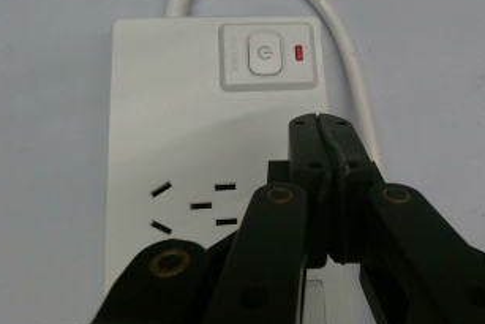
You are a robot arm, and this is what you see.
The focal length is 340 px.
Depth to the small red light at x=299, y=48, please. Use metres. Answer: 0.140 m
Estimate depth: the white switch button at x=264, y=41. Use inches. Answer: 5.5 in
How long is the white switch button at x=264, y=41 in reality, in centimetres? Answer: 1.8 cm
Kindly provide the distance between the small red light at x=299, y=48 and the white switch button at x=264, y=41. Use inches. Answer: 0.6 in
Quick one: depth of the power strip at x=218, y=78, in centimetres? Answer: 13.6 cm
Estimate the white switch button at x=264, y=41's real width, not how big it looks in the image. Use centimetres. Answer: 1.3 cm
